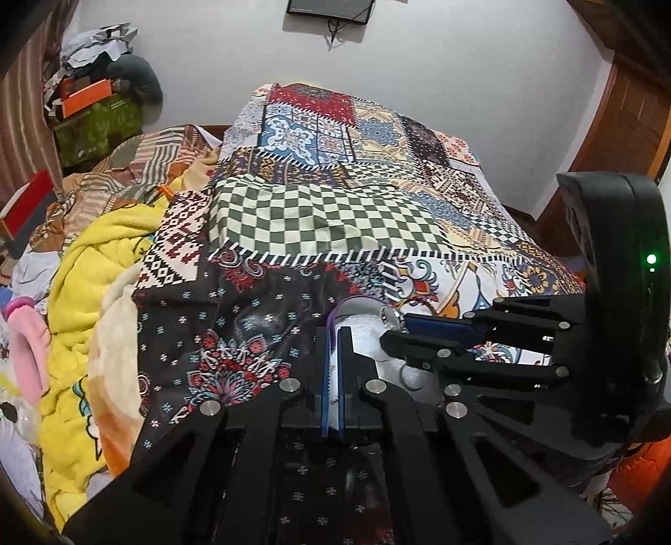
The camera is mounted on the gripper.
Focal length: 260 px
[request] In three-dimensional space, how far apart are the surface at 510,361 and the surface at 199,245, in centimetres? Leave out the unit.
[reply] 32.8
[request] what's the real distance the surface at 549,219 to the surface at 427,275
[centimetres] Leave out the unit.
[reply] 224.2
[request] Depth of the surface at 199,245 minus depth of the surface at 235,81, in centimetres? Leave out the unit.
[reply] -82.9
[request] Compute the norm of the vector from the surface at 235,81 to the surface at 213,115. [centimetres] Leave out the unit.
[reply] 24.6
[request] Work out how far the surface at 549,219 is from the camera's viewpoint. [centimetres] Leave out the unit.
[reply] 160.2
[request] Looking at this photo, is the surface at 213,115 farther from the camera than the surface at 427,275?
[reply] yes
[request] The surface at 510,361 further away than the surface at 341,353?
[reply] yes
